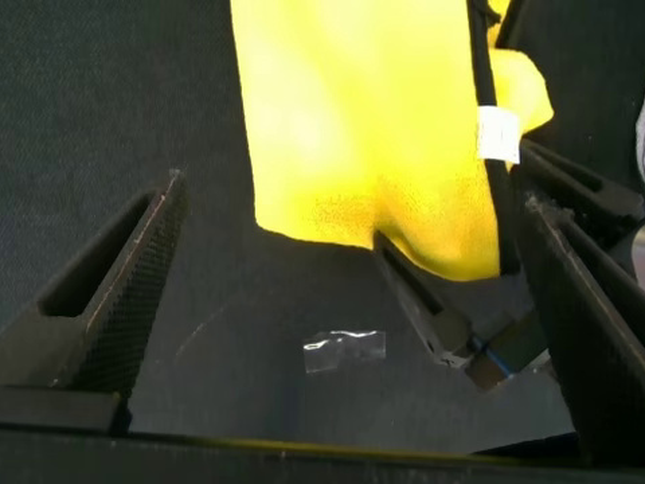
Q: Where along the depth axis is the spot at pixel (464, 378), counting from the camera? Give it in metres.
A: I'd estimate 0.337 m.
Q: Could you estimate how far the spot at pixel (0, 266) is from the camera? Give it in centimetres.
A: Around 25.2 cm.
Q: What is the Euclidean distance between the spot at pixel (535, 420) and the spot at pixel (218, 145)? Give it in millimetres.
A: They're about 336 mm apart.
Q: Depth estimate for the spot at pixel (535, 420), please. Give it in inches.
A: About 14.5 in.
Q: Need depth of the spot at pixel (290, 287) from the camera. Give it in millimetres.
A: The camera is 283 mm from the spot at pixel (290, 287).
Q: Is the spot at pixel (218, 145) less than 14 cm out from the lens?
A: nope
